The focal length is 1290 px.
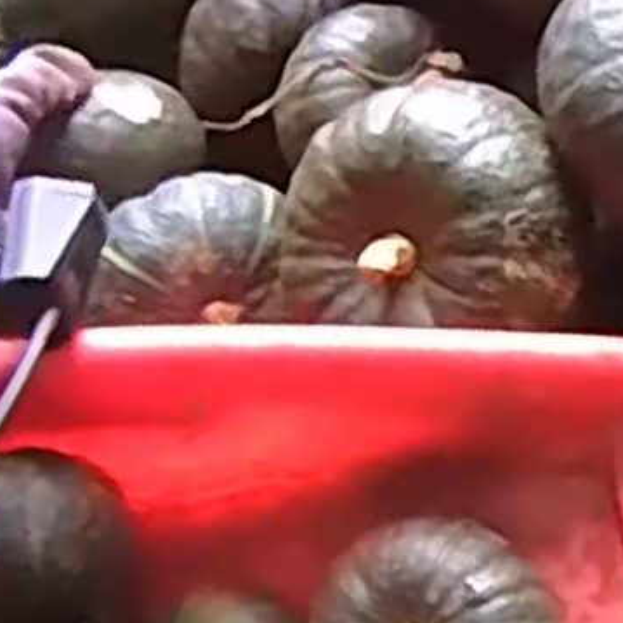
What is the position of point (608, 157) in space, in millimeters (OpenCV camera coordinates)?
(110, -57, 469)

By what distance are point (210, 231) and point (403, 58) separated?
119 millimetres

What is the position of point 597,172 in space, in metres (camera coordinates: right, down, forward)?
(0.107, -0.052, 0.474)

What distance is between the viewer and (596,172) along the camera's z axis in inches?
18.67

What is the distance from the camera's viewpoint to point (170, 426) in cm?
50.3

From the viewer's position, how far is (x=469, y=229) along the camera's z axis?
1.596ft

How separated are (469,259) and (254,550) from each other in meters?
0.184

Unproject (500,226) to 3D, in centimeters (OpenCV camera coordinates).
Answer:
(7.2, -3.2, 48.4)

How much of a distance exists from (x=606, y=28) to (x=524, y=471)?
0.177m

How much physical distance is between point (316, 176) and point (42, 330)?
13.3cm

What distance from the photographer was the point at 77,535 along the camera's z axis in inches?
18.93

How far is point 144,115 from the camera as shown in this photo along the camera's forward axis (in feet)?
2.029

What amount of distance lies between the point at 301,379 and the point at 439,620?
101 millimetres

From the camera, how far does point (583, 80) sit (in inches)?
18.53

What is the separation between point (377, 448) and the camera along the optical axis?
0.521m

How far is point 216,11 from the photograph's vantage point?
0.647m

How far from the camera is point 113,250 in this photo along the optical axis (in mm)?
580
